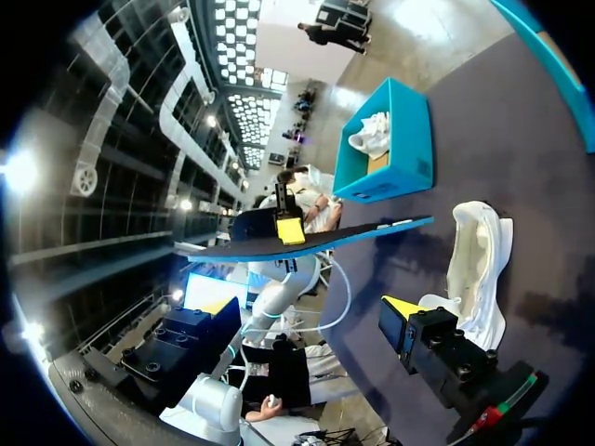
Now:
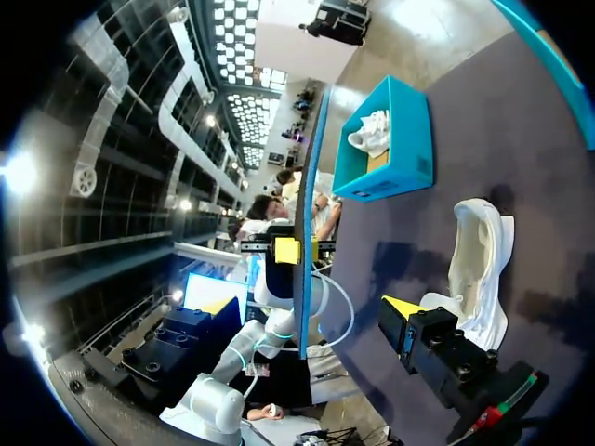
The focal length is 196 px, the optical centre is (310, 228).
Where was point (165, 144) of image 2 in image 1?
[166, 144]
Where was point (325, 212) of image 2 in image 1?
[326, 213]
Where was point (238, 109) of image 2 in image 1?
[239, 109]
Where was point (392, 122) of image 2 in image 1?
[393, 124]
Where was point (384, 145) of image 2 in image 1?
[384, 147]
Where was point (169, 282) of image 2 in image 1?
[169, 282]
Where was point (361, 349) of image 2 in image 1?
[360, 349]
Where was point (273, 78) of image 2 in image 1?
[274, 78]
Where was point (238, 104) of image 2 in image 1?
[239, 104]
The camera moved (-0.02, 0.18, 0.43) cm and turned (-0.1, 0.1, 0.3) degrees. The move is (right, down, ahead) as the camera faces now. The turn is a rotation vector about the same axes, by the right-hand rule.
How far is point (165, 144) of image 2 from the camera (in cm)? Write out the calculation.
Match in image 1: (166, 144)
Lens distortion: too large to triangulate
Depth: about 415.1 cm
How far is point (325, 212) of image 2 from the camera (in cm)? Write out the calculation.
Match in image 1: (326, 213)
Lens distortion: small
With the camera's turn undone = (326, 213) rotated by (0.1, -0.1, -0.3) degrees = (326, 213)
Shift in x = 326 - 325 = 1 px, too small to triangulate
Depth: about 160.4 cm
